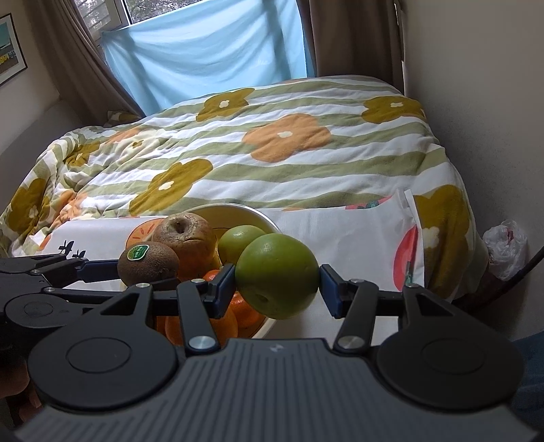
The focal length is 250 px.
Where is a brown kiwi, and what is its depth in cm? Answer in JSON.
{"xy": [148, 261], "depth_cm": 17.9}
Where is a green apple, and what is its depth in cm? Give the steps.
Pixel: (276, 273)
Edge pixels: (239, 258), (315, 293)
Span in pixels = √((315 − 239)² + (293 − 258)²) = 84 px
Actual span ≈ 4.4 cm
Distance = focal length × actual span ÷ span in pixels = 250 × 4.4 ÷ 84 = 13.1 cm
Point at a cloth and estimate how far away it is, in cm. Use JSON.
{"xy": [208, 46], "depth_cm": 126.0}
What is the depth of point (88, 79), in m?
1.244
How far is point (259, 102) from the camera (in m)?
1.016
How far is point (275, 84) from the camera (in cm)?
111.5
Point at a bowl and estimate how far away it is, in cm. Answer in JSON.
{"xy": [223, 217], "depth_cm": 31.0}
